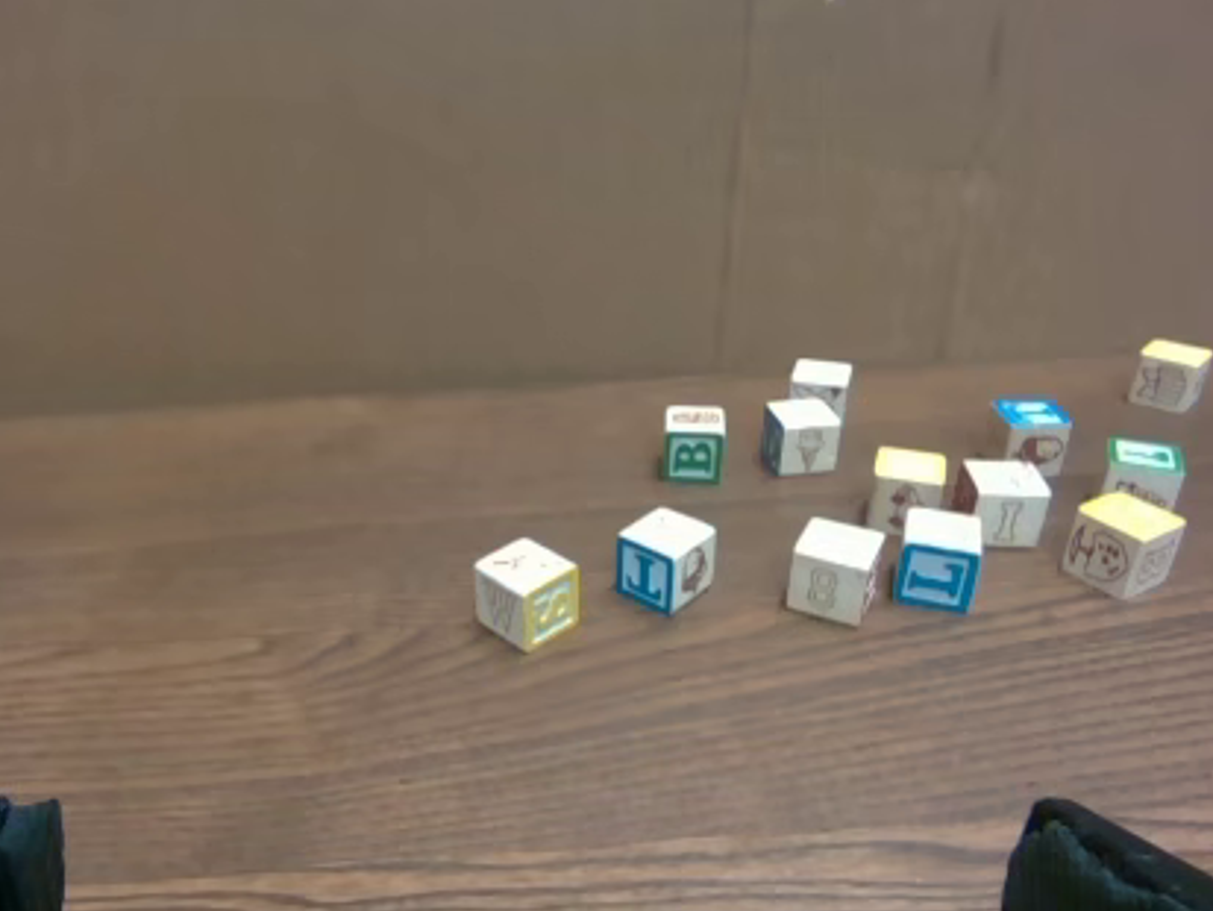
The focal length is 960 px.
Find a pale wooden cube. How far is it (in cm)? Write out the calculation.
Pixel: (835, 551)
Edges: (823, 619), (845, 524)
Size in the image = sqrt((845 - 823)**2 + (619 - 524)**2) = 98 px
Physical size ~ 4.0 cm
Depth = focal length * physical size / size in the image = 960 * 4.0 / 98 = 39.2 cm
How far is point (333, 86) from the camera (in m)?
0.544
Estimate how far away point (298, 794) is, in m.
0.325
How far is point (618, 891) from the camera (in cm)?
28.6
